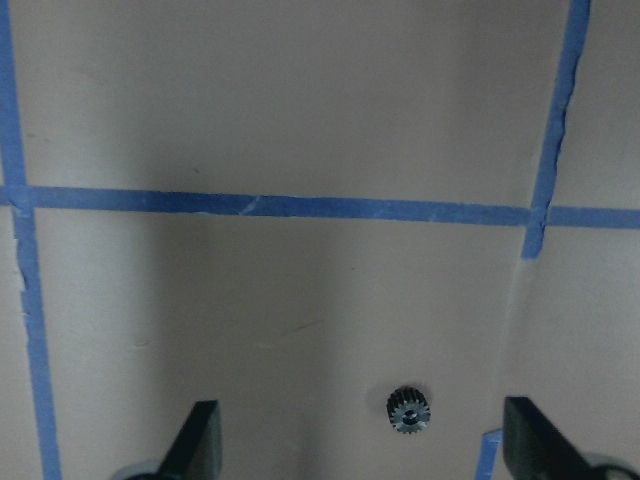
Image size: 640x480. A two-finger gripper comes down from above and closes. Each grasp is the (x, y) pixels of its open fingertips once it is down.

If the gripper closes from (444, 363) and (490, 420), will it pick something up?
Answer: No

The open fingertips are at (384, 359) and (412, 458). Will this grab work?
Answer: Yes

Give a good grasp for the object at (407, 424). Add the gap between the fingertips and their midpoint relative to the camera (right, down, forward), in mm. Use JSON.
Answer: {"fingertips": [[369, 422], [446, 395]], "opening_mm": 43, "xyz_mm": [46, 90, 249]}

